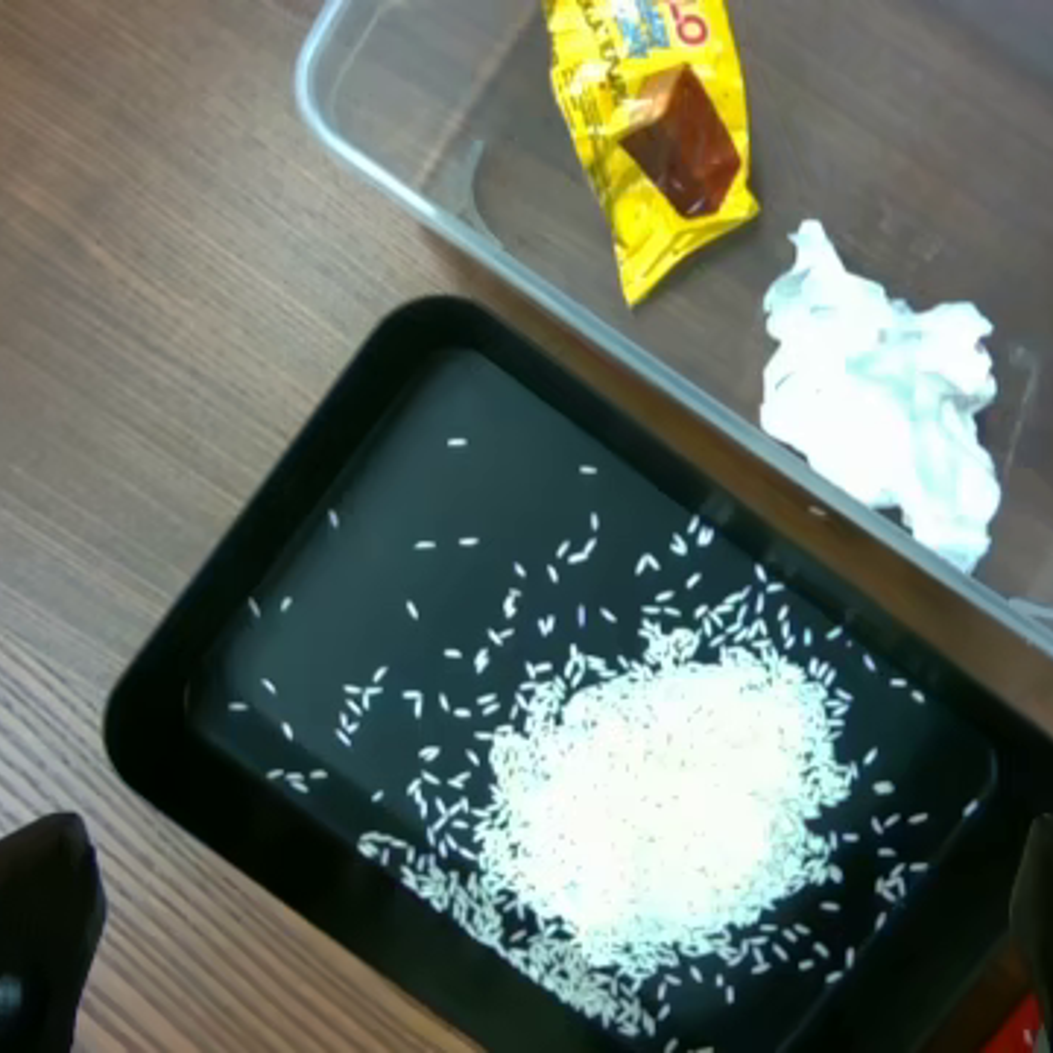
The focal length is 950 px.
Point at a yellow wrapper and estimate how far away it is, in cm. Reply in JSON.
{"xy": [644, 59], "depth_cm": 27.2}
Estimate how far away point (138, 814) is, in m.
0.34
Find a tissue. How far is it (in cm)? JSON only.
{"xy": [878, 370], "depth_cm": 29.6}
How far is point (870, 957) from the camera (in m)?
0.34
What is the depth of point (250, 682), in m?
0.34
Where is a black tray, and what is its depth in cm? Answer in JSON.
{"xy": [457, 448], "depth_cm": 33.0}
